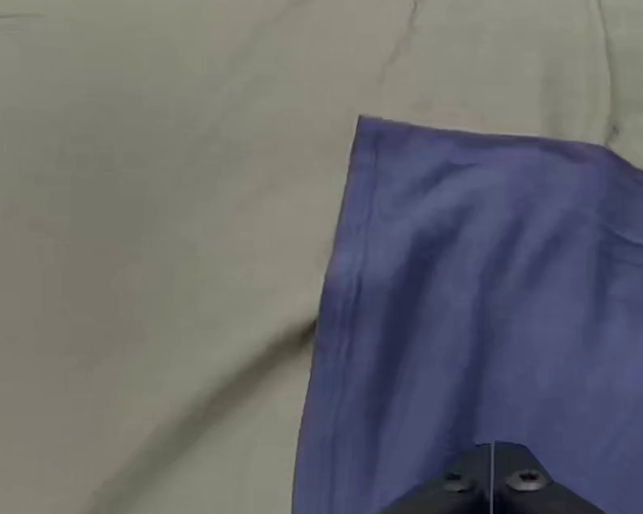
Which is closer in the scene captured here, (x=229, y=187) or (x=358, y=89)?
(x=229, y=187)

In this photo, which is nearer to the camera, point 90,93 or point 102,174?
point 102,174

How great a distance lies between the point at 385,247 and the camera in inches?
9.69

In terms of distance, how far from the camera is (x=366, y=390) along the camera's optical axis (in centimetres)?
20.2

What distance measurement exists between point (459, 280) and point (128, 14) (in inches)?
16.54

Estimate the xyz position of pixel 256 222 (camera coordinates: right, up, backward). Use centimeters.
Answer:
(-3.7, 1.9, -26.2)

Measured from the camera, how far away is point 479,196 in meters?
0.262

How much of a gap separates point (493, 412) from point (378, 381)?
0.054 m

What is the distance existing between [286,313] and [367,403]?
0.060 meters

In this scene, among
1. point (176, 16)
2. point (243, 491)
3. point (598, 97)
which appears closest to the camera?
point (243, 491)

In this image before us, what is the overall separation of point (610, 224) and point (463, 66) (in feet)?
0.607

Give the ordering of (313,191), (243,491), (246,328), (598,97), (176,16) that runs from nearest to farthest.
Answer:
(243,491)
(246,328)
(313,191)
(598,97)
(176,16)

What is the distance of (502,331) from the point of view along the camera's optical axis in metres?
0.212

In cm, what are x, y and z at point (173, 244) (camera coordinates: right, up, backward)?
(-8.4, 0.6, -25.7)

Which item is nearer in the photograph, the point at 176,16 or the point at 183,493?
the point at 183,493

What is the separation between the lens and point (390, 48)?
361 millimetres

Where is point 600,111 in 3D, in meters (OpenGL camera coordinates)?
(0.221, 0.123, -0.316)

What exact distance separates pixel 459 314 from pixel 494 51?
0.875ft

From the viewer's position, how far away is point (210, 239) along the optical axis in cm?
25.7

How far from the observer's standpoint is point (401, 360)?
0.210 meters

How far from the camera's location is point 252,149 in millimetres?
296

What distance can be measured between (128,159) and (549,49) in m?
0.368

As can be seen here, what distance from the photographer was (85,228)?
267 millimetres
